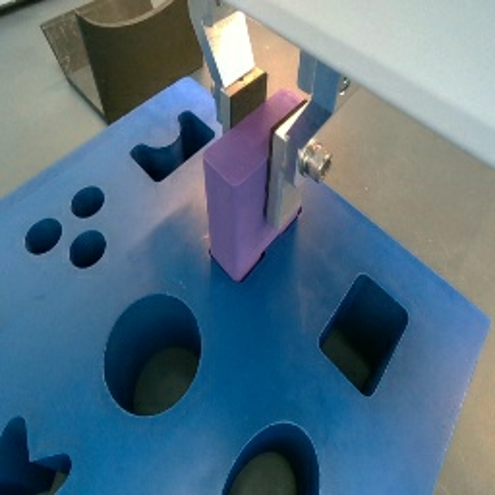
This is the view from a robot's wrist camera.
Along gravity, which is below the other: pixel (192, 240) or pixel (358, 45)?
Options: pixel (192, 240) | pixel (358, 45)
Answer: pixel (192, 240)
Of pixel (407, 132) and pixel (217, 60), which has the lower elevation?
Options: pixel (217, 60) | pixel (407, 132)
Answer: pixel (407, 132)
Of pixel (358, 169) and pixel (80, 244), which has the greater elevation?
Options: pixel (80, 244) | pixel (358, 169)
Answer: pixel (80, 244)
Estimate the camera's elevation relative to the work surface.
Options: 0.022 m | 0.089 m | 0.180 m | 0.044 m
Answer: 0.180 m
